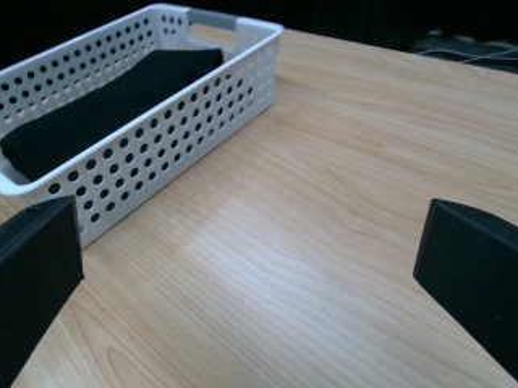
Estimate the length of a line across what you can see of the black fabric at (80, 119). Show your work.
Real size ≈ 23.1 cm
Edges: (11, 163), (193, 50)
Size in the image = √((193 − 11)² + (163 − 50)²) = 214 px
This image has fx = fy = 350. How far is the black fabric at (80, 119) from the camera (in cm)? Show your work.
Depth = focal length × real size ÷ size in the image = 350 × 23.1 ÷ 214 = 37.8 cm
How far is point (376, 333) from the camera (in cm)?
21.1
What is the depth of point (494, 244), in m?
0.069
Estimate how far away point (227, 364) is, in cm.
20.9
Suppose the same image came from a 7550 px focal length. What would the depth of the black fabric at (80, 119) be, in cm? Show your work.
Depth = focal length × real size ÷ size in the image = 7550 × 23.1 ÷ 214 = 815.0 cm
